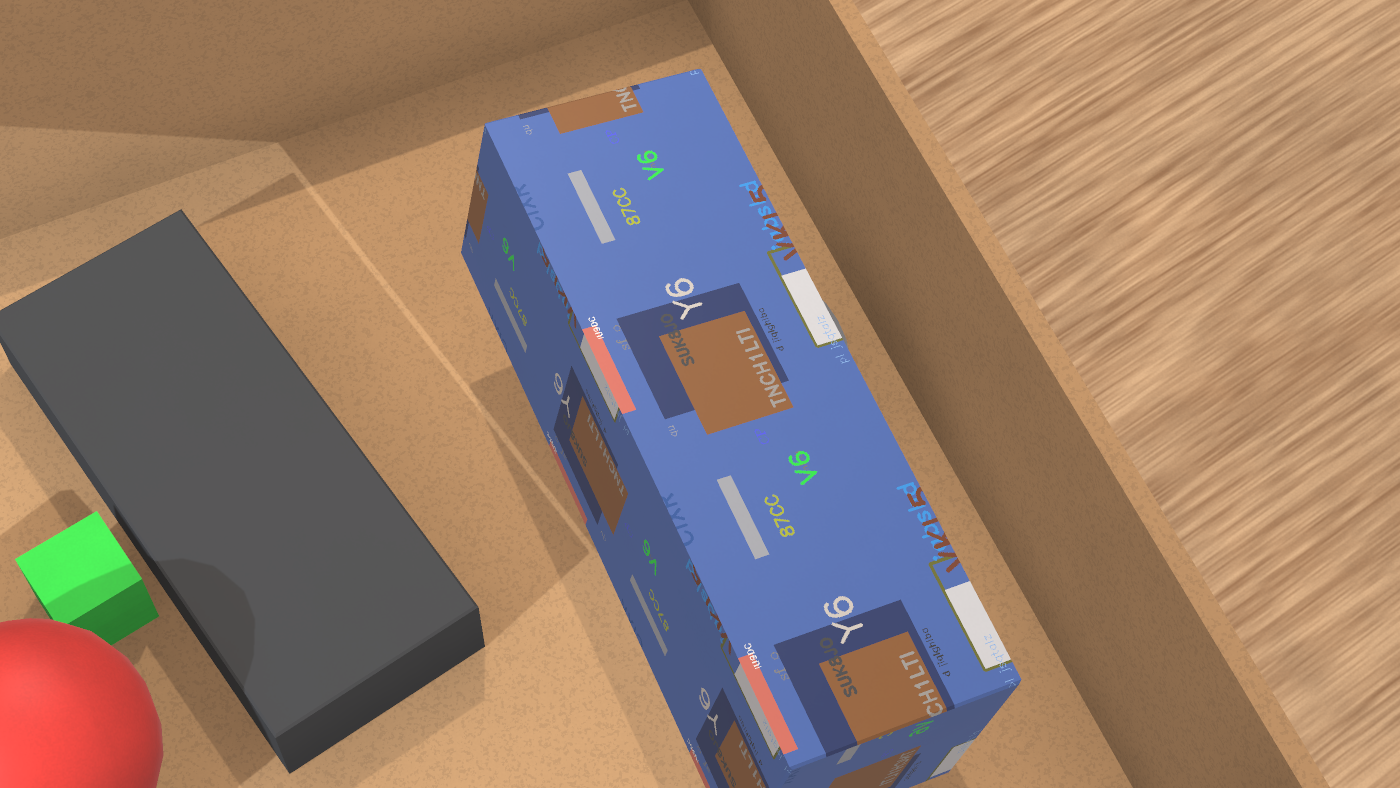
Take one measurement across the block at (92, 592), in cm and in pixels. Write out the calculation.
Physical size ~ 3.8 cm
Opposite edges: (57, 534), (120, 639)
Size in pixels = sqrt((120 - 57)**2 + (639 - 534)**2) = 122 px
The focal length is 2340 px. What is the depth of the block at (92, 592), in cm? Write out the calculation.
Depth = focal length * physical size / size in pixels = 2340 * 3.8 / 122 = 72.9 cm
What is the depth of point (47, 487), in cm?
76.3
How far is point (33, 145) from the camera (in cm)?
77.5
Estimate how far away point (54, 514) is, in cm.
75.8
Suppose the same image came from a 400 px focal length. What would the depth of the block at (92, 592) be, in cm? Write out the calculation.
Depth = focal length * physical size / size in pixels = 400 * 3.8 / 122 = 12.5 cm
